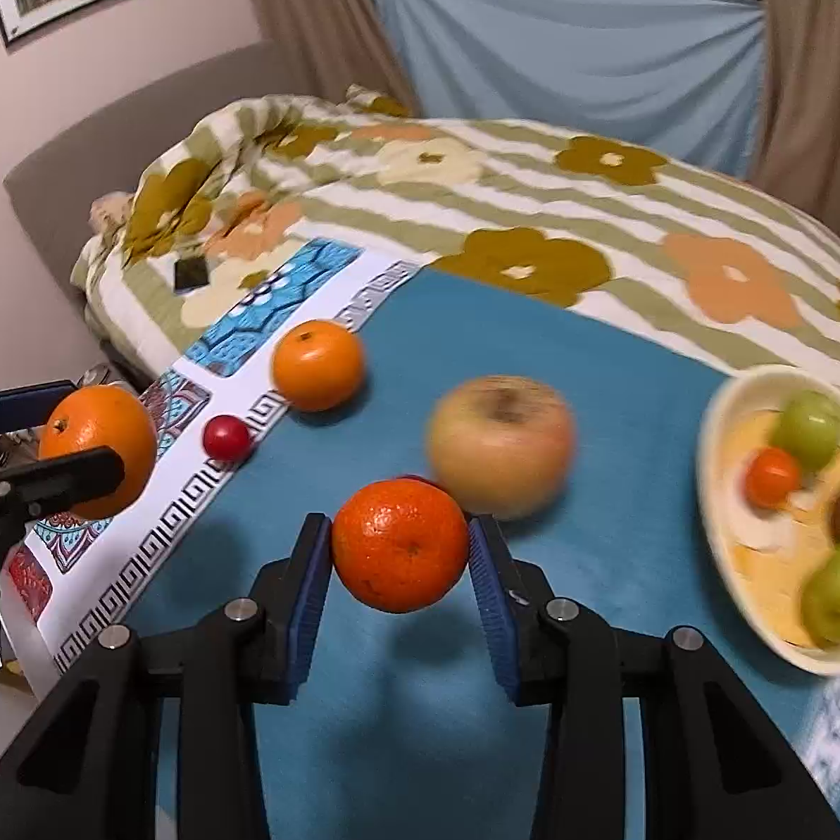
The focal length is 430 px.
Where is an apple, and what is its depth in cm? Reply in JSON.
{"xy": [500, 447], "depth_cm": 17.9}
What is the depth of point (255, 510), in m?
0.248
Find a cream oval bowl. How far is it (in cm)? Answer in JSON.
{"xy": [710, 474], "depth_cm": 17.7}
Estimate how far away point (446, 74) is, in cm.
118.5
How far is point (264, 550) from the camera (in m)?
0.232
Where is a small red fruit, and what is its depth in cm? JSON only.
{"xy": [226, 439], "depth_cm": 25.4}
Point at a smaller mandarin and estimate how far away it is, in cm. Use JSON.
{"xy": [400, 544], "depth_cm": 10.9}
